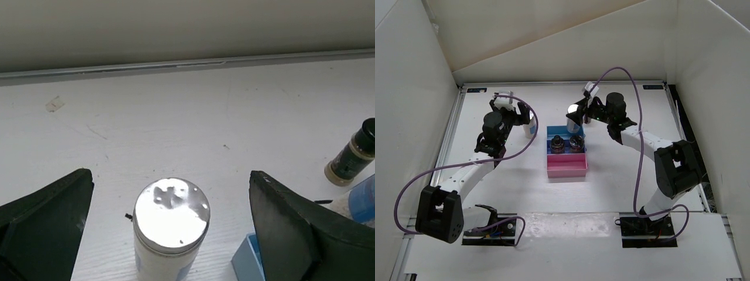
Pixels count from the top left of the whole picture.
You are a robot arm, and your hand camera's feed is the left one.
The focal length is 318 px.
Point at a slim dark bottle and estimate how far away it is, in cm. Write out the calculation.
Position in the image: (360, 152)
Opposite edges: (348, 141), (369, 162)
Size in pixels = sqrt((369 - 348)^2 + (162 - 141)^2) = 30 px
Actual size: about 3.6 cm
Distance from the camera = focal length * actual size / size in pixels = 318 * 3.6 / 30 = 38.2 cm
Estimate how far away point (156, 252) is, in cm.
22.8
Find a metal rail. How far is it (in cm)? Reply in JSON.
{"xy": [170, 66], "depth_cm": 57.2}
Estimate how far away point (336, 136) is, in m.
0.501
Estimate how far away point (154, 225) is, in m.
0.228
